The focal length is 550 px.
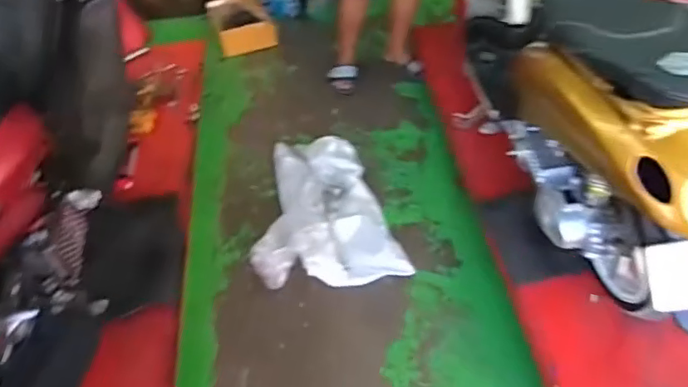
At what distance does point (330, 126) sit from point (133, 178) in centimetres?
84.1

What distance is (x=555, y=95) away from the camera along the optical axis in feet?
4.352

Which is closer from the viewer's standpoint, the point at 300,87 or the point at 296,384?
the point at 296,384

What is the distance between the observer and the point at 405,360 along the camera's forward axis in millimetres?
1594

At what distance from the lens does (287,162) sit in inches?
81.65

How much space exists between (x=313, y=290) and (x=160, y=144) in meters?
0.802

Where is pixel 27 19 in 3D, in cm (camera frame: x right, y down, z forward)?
(-86.6, -47.6, 144.3)

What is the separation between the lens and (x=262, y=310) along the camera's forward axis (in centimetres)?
170.3

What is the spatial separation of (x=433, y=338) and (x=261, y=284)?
0.567m

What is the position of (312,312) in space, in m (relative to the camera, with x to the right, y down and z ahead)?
(-0.102, 0.373, 1.724)

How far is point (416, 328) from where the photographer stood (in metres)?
1.747

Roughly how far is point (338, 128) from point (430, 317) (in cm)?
90.9

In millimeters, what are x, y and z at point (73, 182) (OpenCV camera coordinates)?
(-659, -27, 1301)

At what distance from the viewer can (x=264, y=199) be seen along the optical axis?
200.9 centimetres

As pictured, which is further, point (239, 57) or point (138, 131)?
point (239, 57)

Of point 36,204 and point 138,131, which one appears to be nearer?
point 36,204

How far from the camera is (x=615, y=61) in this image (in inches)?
46.56

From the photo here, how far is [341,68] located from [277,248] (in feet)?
3.397

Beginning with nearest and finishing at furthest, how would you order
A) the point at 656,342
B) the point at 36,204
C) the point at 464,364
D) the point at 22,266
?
the point at 36,204 < the point at 22,266 < the point at 656,342 < the point at 464,364

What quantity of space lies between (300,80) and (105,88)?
3.306 ft

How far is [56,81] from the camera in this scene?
1.501 metres

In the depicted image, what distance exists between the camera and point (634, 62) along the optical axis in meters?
1.157

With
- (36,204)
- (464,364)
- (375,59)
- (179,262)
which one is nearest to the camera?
(36,204)
